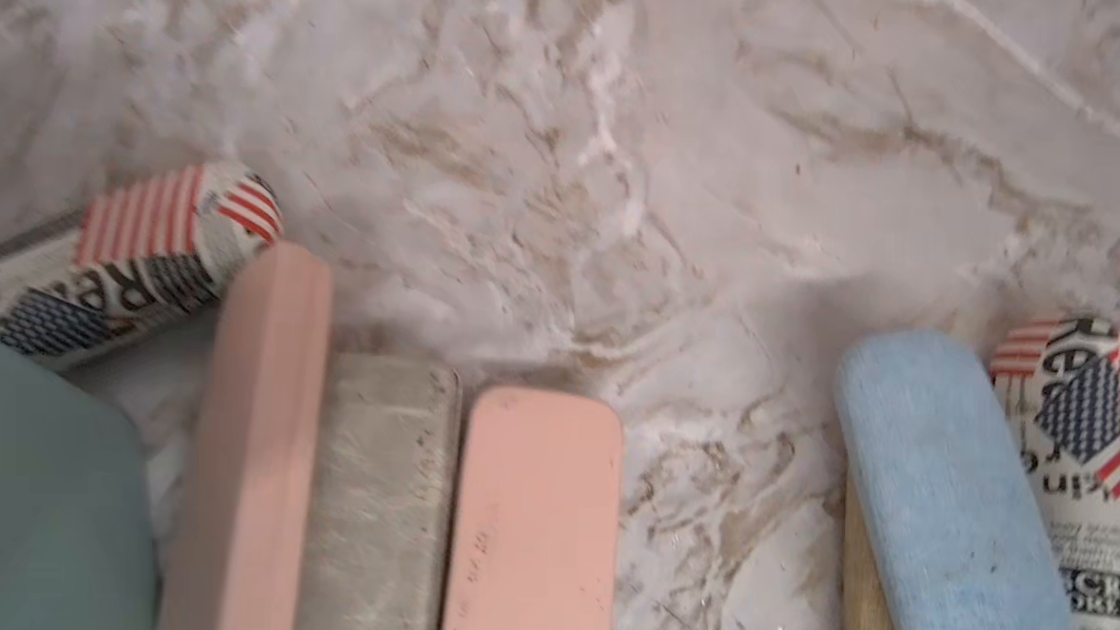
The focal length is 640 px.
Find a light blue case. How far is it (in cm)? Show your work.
Pixel: (970, 575)
Opposite edges: (884, 584), (1046, 534)
Size in the image = √((1046 - 884)² + (584 - 534)²) = 170 px
True size ≈ 6.1 cm
Depth = focal length · true size / size in the image = 640 · 6.1 / 170 = 23.0 cm
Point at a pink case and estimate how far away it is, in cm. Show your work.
Pixel: (525, 622)
Opposite edges: (446, 605), (610, 623)
Size in the image = √((610 - 446)² + (623 - 605)²) = 165 px
True size ≈ 6.7 cm
Depth = focal length · true size / size in the image = 640 · 6.7 / 165 = 26.0 cm
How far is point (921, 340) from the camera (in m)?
0.266
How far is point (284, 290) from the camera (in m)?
0.251
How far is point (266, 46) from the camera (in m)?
0.354
